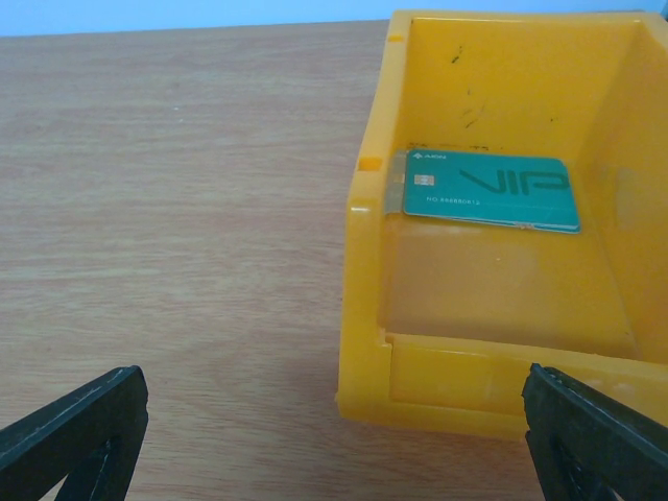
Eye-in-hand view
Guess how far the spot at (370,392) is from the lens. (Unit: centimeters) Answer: 12.0 centimeters.
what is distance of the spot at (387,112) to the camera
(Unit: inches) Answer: About 5.5 inches from the camera.
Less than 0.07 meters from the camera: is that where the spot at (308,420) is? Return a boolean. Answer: False
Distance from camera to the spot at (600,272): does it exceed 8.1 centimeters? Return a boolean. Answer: True
